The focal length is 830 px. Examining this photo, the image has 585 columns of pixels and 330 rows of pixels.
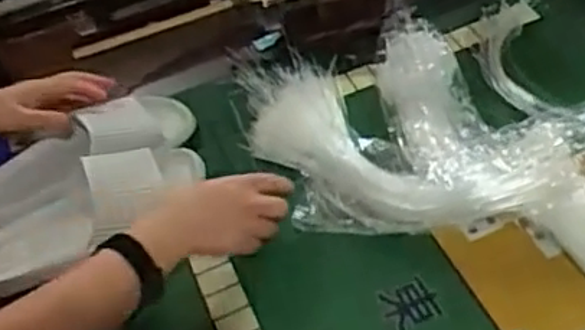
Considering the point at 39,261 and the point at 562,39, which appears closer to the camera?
the point at 39,261

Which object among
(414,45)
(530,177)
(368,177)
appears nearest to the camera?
(530,177)

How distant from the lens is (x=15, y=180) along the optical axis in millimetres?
943

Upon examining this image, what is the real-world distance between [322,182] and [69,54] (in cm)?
46.2

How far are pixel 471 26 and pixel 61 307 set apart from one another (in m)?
0.626

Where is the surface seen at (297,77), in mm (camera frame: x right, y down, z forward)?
(7, -109, 1025)

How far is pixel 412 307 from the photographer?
0.811 m

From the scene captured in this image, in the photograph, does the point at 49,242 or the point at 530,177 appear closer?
the point at 530,177

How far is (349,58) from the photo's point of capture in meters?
1.036

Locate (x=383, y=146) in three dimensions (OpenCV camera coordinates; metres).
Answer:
(0.099, -0.020, 0.886)

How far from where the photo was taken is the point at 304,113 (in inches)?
37.54

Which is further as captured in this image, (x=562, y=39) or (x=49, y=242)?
(x=562, y=39)

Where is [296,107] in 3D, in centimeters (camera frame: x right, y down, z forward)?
(0.5, -6.8, 96.4)

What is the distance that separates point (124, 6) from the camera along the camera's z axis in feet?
3.531

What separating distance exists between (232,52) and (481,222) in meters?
0.412

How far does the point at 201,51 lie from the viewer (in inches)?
45.10

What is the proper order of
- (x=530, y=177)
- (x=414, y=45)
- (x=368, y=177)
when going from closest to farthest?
(x=530, y=177), (x=368, y=177), (x=414, y=45)

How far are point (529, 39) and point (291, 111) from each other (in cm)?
34.0

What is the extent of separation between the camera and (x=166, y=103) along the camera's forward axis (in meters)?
0.998

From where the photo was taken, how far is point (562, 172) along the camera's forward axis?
2.565ft

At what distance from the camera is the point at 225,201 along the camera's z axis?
810mm

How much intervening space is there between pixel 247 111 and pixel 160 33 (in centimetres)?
23.4

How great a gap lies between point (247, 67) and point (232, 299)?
33.2 centimetres
